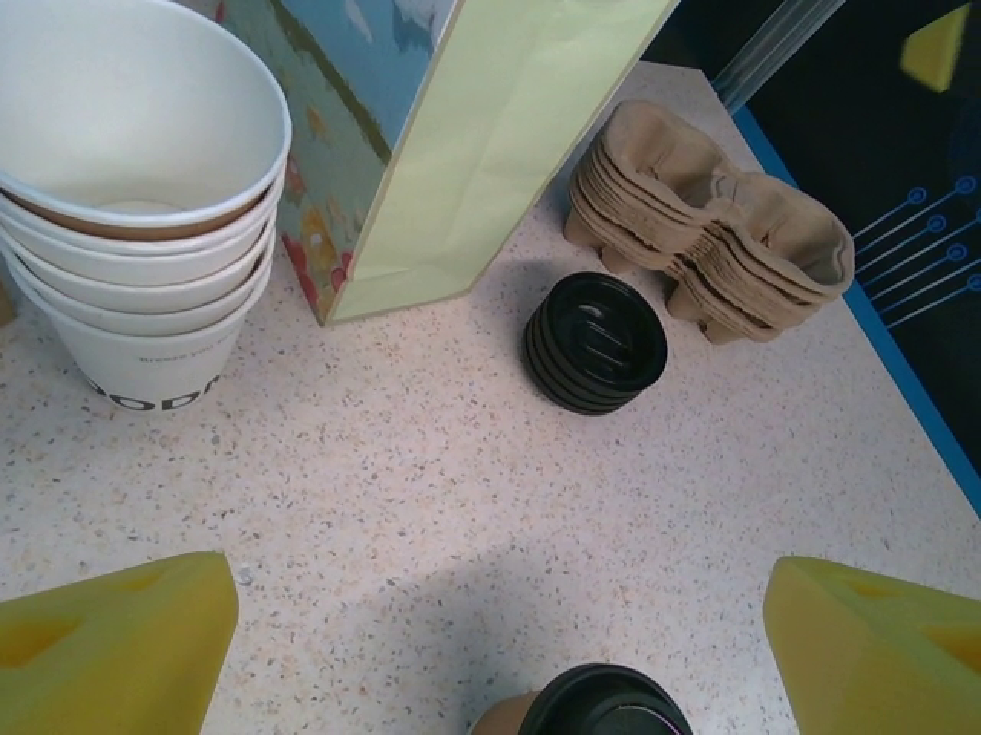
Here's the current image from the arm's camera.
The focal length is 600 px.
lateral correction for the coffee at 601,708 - Right
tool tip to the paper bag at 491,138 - 223 mm
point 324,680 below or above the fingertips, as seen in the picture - Below
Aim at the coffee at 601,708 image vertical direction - Down
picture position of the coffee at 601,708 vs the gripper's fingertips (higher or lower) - Lower
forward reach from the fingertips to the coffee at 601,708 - 75 mm
